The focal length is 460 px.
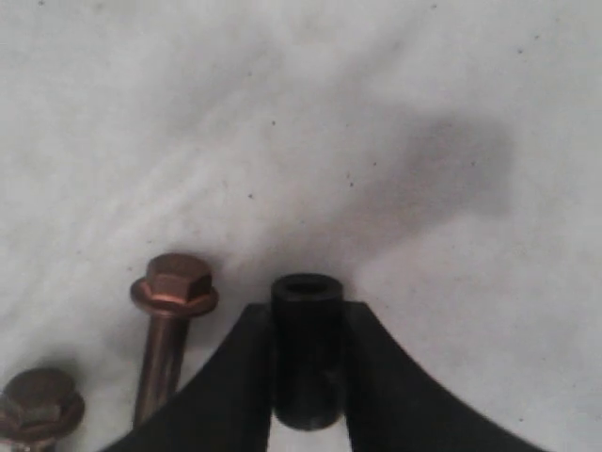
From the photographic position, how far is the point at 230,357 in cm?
8.8

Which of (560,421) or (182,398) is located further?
(560,421)

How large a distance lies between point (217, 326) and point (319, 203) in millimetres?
46

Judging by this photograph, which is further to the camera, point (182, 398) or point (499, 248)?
point (499, 248)

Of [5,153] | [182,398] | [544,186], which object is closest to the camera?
[182,398]

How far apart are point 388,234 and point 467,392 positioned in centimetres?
6.5

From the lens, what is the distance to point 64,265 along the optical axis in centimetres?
12.2

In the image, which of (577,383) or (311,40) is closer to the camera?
(311,40)

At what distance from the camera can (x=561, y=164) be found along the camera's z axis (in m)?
0.145

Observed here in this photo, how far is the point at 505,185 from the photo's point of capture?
0.468 feet

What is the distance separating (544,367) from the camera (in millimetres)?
163

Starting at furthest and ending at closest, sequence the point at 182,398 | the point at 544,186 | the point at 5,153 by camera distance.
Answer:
the point at 544,186 → the point at 5,153 → the point at 182,398

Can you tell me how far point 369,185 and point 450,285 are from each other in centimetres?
4.4

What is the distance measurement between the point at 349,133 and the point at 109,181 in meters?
0.064

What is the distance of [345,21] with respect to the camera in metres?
0.120

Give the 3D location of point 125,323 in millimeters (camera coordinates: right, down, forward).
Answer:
(-49, 32, 129)

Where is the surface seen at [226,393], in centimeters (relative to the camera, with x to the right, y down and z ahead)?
(-1.2, 3.1, 7.6)

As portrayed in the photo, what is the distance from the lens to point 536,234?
149 millimetres

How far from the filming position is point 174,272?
0.388 feet

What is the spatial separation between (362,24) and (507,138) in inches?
2.19

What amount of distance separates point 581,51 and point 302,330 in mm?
113

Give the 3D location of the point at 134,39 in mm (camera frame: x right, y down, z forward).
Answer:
(-40, -39, 111)

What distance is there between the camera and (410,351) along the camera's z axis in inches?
5.92
